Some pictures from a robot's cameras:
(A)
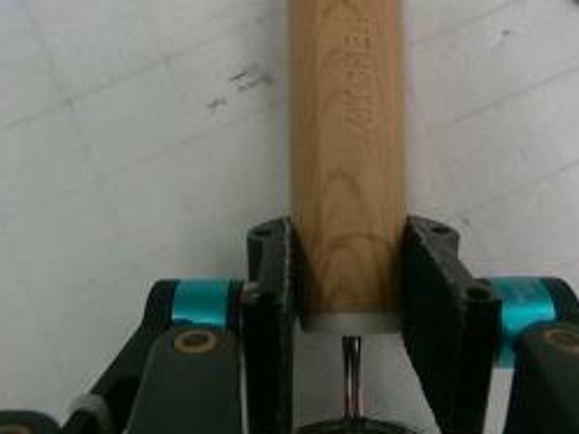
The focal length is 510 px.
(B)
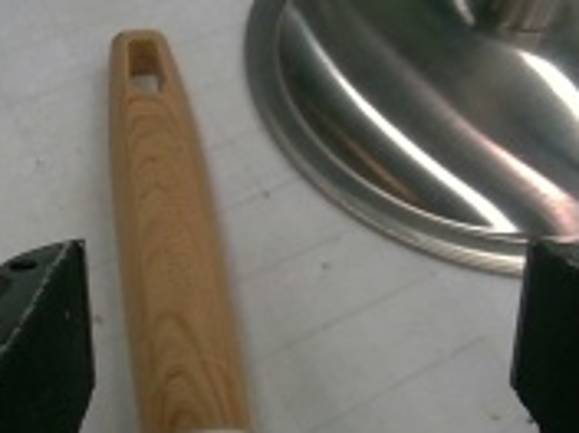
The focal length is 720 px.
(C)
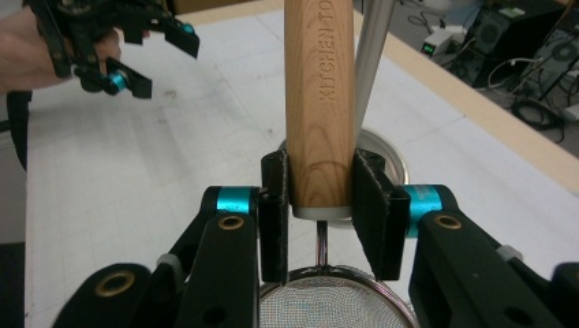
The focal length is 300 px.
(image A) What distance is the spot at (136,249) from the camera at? 11.2 centimeters.
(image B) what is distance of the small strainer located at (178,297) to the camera 14.3 centimeters.
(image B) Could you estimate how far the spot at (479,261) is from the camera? 17.4 centimeters.
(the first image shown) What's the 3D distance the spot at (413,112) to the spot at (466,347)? 6.3 centimeters.
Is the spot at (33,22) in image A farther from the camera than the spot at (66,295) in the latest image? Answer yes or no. No.
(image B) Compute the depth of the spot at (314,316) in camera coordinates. 16.5 centimeters.
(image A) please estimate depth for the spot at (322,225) 8.5 centimeters.
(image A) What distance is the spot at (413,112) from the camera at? 11.4 centimeters.
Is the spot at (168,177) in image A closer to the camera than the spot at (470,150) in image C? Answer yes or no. Yes.
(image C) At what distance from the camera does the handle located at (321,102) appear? 8.6 centimeters.
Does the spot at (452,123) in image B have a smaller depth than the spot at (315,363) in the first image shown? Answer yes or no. No.
